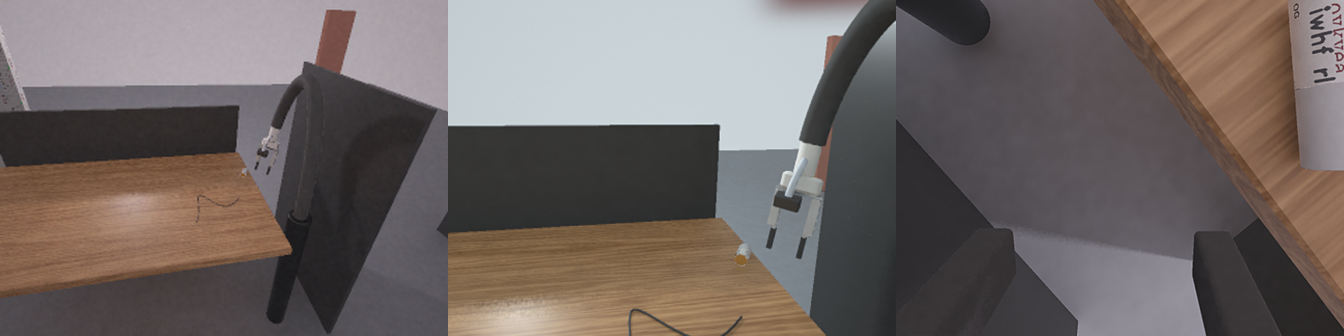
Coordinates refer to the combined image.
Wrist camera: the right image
* **the point at [1183, 241] observed depth (metres):** 0.786
* **the point at [1013, 182] distance from lens (metres):** 0.753
* **distance camera to the point at [1113, 56] (metres):** 0.743
